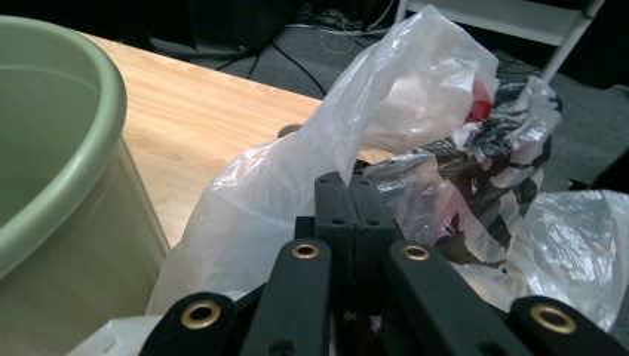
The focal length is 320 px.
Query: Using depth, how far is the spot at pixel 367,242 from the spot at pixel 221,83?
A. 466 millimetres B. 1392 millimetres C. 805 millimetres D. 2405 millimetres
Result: A
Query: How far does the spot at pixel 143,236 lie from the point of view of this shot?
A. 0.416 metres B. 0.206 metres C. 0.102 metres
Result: B
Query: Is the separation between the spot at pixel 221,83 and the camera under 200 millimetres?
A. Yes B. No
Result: B
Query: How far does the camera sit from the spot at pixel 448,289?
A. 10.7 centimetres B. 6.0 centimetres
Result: B
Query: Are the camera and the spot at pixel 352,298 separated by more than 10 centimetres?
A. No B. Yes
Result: A
